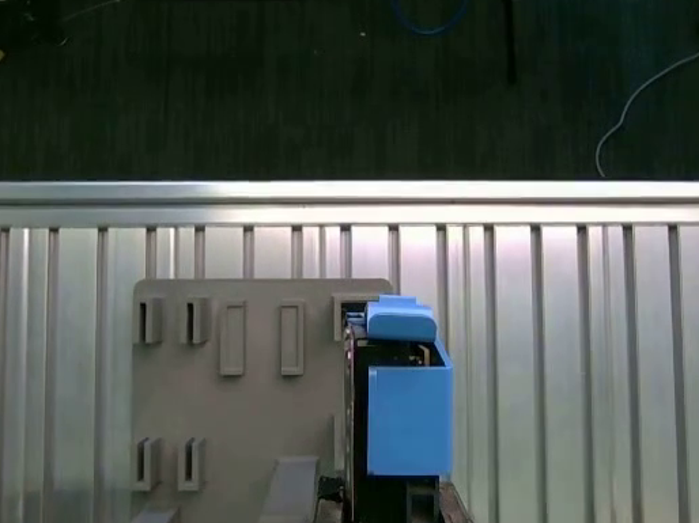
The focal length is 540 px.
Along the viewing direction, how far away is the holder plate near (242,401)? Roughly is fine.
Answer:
approximately 42 cm
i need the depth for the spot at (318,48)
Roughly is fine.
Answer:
approximately 126 cm
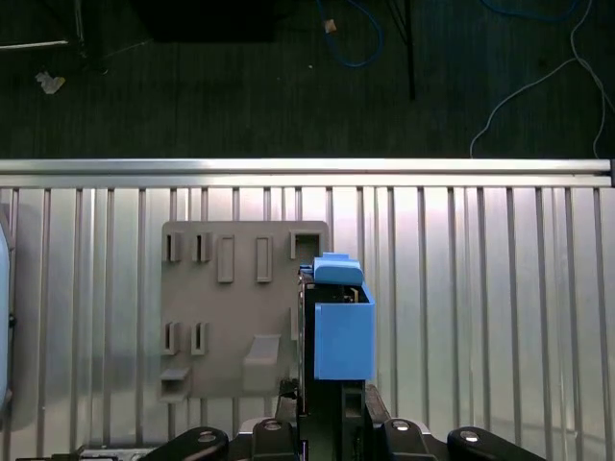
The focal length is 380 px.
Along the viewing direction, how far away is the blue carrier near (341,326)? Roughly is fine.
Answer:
approximately 12 cm
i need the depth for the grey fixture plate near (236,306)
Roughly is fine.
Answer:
approximately 46 cm
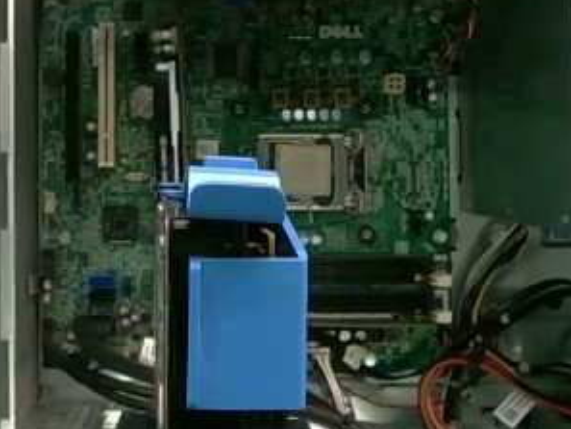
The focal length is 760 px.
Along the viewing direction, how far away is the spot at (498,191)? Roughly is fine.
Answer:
approximately 42 cm
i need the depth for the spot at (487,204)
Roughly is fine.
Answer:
approximately 44 cm
